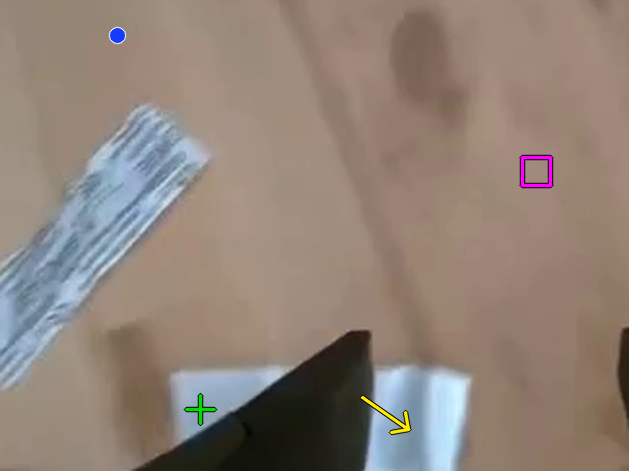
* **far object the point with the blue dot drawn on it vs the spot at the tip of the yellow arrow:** the point with the blue dot drawn on it
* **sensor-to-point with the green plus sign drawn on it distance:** 18 centimetres
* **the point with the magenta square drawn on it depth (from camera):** 15 centimetres
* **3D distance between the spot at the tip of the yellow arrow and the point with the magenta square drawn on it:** 7 centimetres
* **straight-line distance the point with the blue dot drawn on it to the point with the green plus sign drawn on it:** 11 centimetres
